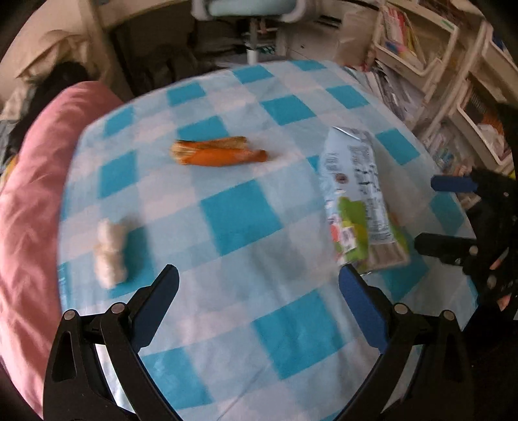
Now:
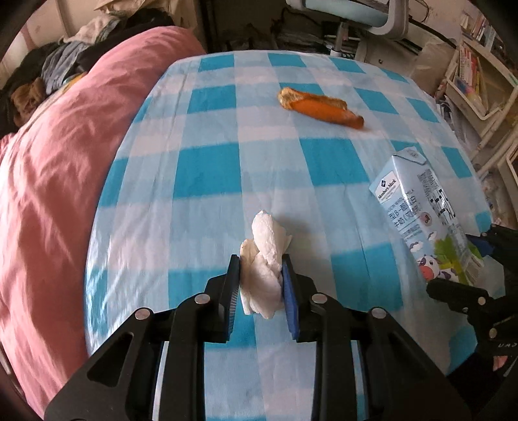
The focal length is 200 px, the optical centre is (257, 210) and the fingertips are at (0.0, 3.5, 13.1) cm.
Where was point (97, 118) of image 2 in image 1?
[33, 222]
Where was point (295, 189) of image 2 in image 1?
[202, 266]
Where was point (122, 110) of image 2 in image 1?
[49, 207]
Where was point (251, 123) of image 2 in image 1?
[152, 197]
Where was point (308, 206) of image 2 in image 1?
[218, 281]
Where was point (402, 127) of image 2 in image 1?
[321, 131]
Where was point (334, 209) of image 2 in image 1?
[246, 276]
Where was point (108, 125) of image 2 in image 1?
[44, 228]
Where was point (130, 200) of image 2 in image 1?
[81, 305]
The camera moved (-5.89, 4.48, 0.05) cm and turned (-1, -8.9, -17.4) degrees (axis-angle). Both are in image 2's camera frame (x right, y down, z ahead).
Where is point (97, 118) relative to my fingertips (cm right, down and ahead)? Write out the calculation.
Match in image 1: (33, 222)
Lens distortion: too large to triangulate
Depth ≈ 17.0 cm
Right of the camera ≈ -20.2 cm
Down from the camera ≈ -11.7 cm
Offset = (right, down, depth) - fingertips = (-20.2, -11.7, 17.0) - (0.0, 3.5, 13.1) = (-20.2, -15.2, 3.9) cm
Between the fingers? no
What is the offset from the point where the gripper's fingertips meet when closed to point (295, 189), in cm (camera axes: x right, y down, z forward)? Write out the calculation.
Match in image 1: (202, 266)
Lens distortion: small
Without the rotation = (202, 266) rotated by (1, 8.9, 17.4) degrees = (221, 247)
Disparity in x = 221 - 295 = -74 px
Pixels from centre = 221 - 257 = -36 px
Depth = (focal length · move right - pixels from centre · move ahead) / disparity = (200 · (-5.89) - (-36) · 0.05) / (-74) = (-1178 - (-1.8)) / (-74) = -1176.2 / (-74) = 15.9 cm
Right of the camera = (x - centre x) · depth / focal length = (295 - 257) · 15.9 / 200 = 3.0 cm
Down from the camera = (y - centre y) · depth / focal length = (189 - 210) · 15.9 / 200 = -1.7 cm
Offset = (right, down, depth) - fingertips = (3.0, -1.7, 15.9) - (0.0, 3.5, 13.1) = (3.0, -5.2, 2.8) cm
Between the fingers? no
